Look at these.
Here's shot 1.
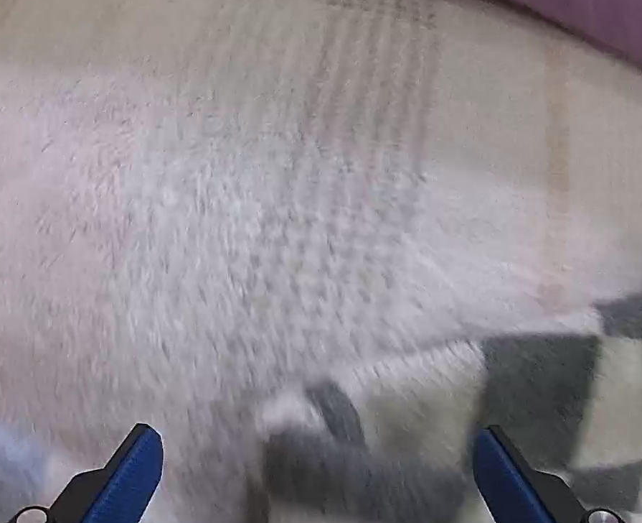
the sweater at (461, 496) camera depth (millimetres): 126
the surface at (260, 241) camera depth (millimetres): 140
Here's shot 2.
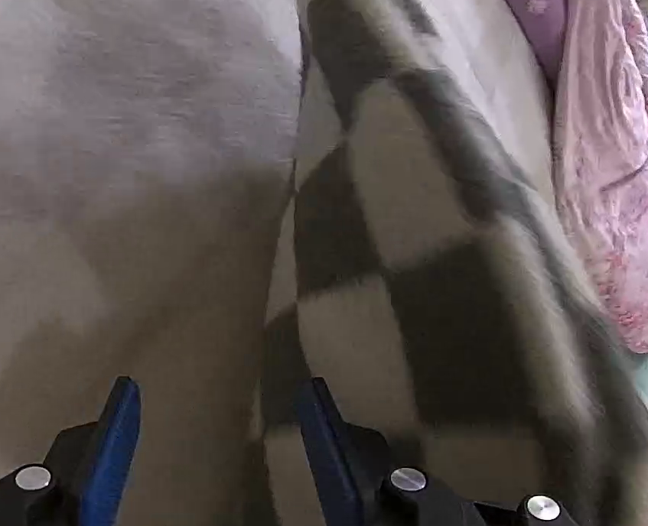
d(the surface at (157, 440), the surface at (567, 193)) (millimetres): 698
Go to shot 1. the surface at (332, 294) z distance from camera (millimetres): 139
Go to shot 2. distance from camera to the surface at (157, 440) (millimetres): 202
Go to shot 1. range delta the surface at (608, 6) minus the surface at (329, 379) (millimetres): 23
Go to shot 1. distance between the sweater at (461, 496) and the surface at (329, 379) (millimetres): 61
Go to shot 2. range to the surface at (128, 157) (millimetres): 203
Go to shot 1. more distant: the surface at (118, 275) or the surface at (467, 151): surface at (467, 151)
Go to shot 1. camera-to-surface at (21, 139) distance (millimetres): 137
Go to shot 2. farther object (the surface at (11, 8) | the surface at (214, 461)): surface at (214, 461)
